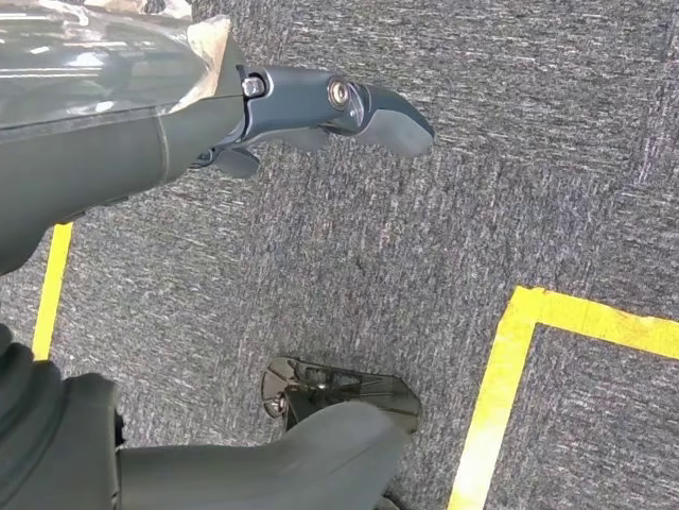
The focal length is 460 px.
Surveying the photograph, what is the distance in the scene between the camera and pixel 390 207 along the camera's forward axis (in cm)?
30.9

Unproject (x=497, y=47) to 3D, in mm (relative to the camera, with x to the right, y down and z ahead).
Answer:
(99, -130, 293)

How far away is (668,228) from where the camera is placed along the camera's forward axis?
0.27 meters

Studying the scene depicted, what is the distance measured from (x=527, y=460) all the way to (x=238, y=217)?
0.835 ft

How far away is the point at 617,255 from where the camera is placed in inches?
11.04

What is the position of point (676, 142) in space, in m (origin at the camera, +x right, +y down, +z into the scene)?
(0.194, -0.064, 0.272)

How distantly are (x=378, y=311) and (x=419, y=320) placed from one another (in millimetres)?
28

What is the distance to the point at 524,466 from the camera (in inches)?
11.64

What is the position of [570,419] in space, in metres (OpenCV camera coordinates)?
(0.142, 0.101, 0.288)

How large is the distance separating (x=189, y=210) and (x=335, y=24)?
172 millimetres

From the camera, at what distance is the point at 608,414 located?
0.28 m

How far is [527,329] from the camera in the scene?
29.2cm

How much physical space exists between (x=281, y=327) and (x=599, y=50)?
0.27 metres

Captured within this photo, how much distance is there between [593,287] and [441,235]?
0.312 feet

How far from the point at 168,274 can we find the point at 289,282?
0.10 metres

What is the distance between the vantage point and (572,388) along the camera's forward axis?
287 mm

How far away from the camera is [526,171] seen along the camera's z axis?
29.0 centimetres

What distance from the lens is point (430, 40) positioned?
0.30m
